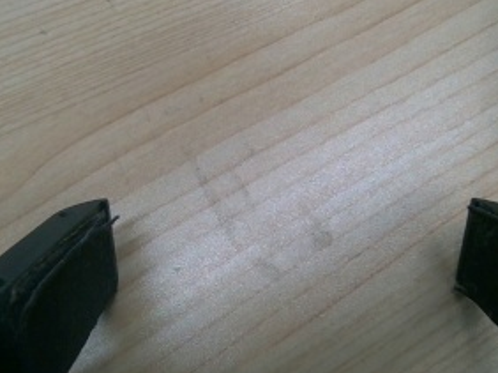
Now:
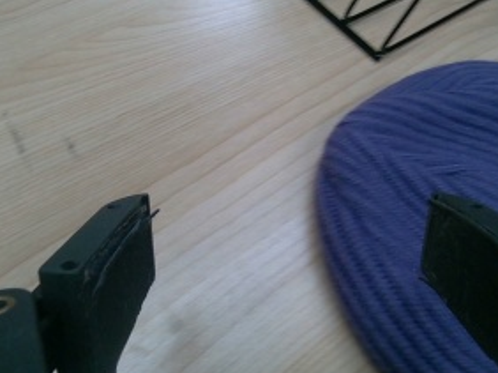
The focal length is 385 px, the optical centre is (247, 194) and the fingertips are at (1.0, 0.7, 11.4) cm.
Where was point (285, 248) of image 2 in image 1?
[487, 141]
